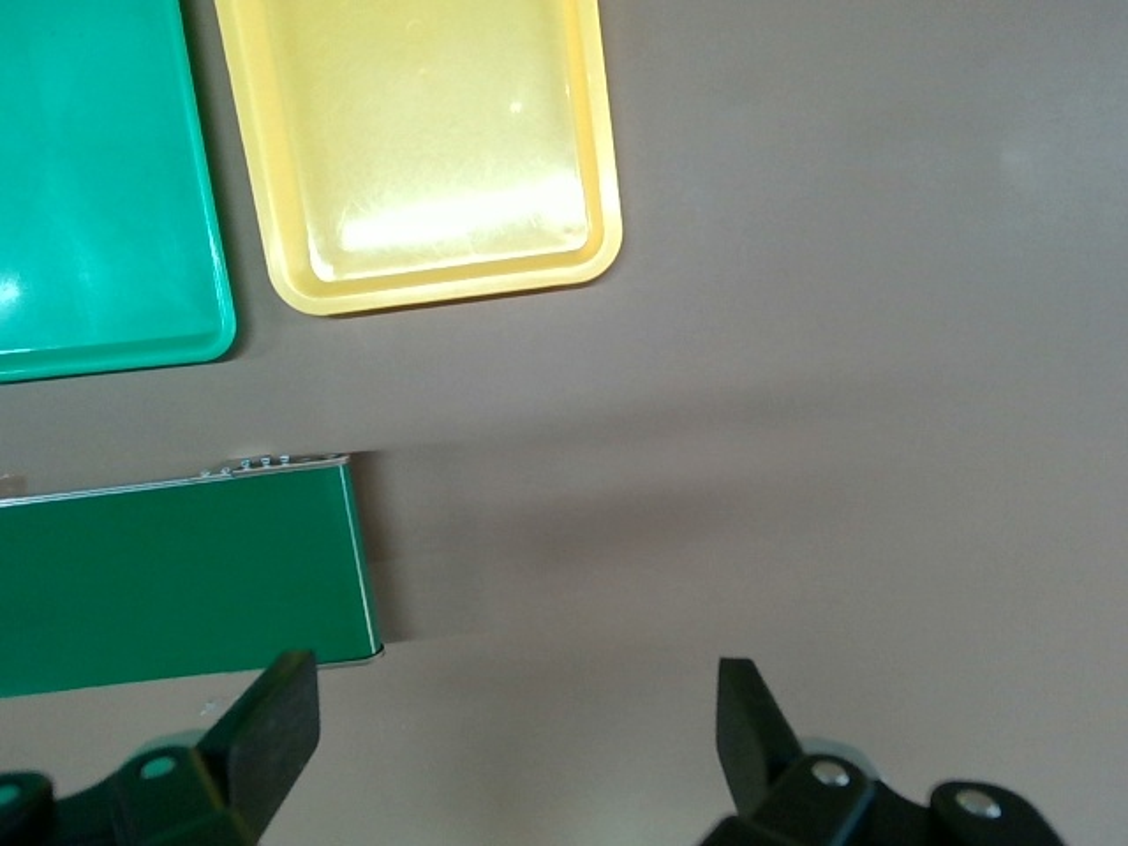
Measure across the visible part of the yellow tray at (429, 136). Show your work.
Real size ≈ 26.2 cm
Edges: (250, 160), (609, 121)
Size in the image = √((609 - 250)² + (160 - 121)²) = 361 px
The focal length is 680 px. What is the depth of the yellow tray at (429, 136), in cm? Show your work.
Distance from the camera = focal length · real size / size in the image = 680 · 26.2 / 361 = 49.4 cm
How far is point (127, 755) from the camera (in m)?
0.601
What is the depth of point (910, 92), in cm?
50.8
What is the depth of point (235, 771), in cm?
11.4
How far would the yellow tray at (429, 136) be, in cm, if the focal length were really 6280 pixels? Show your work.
Distance from the camera = focal length · real size / size in the image = 6280 · 26.2 / 361 = 455.8 cm
